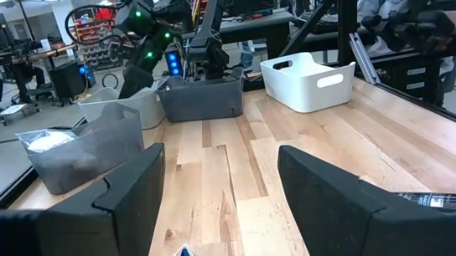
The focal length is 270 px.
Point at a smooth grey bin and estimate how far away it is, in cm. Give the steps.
Pixel: (108, 142)
Edges: (38, 172), (139, 122)
Size in the image = √((139 − 38)² + (172 − 122)²) = 113 px
True size ≈ 16.2 cm
Depth = focal length × true size / size in the image = 270 × 16.2 / 113 = 38.7 cm
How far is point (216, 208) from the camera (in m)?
0.292
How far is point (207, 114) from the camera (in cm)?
53.1
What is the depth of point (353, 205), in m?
0.063
